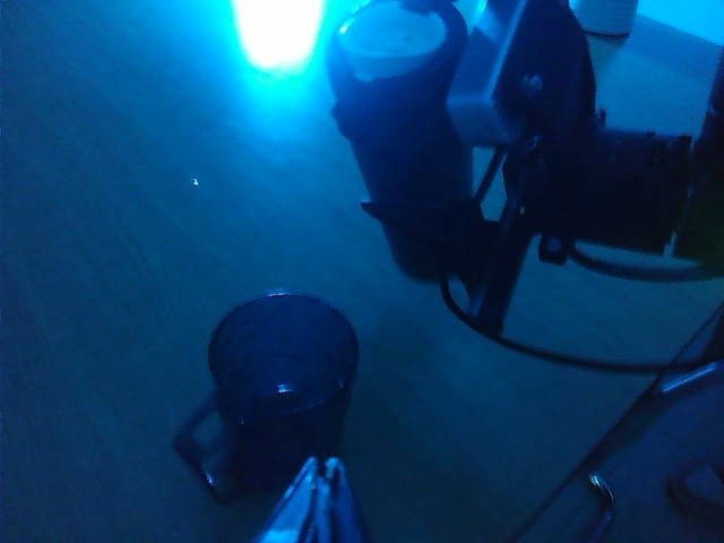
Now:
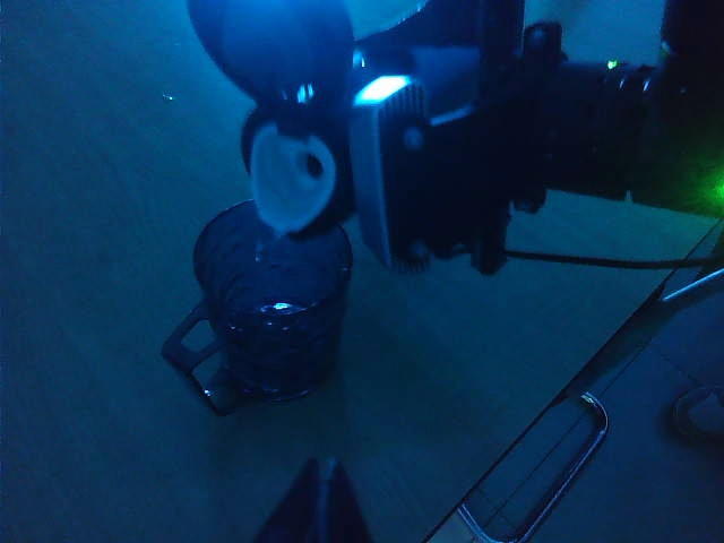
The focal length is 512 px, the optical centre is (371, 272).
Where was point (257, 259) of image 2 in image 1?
[266, 349]
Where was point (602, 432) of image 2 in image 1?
[609, 513]
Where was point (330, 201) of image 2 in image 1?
moved
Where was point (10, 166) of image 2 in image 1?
[43, 244]
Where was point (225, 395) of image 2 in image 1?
[228, 484]
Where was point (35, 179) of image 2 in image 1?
[66, 257]
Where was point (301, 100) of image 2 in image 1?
moved
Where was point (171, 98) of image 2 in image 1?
[197, 183]
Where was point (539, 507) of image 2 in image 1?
out of view
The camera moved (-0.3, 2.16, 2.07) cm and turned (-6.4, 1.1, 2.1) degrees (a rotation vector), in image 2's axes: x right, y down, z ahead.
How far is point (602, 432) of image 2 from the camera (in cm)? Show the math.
Same point in image 1: (609, 513)
Lens distortion: small
With the camera's turn undone = (609, 513) rotated by (6.4, -1.1, -2.1) degrees = (594, 437)
Parallax in x = 594 - 602 = -8 px, too small to triangulate
Depth: about 118.8 cm
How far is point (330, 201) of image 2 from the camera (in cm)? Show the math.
Same point in image 1: it moved, so can't triangulate
Depth: about 21.1 cm
